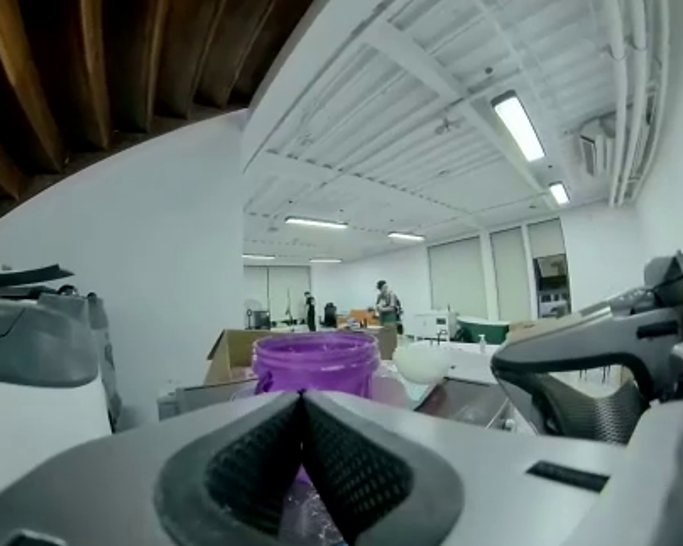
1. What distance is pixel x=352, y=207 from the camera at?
I'd estimate 406 cm.
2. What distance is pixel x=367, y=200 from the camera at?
I'd estimate 382 cm.
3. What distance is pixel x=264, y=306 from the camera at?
I'd estimate 517 cm.
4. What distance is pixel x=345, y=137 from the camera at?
I'd estimate 236 cm.
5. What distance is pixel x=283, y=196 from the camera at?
I'd estimate 345 cm.
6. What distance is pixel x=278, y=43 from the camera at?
I'd estimate 117 cm.
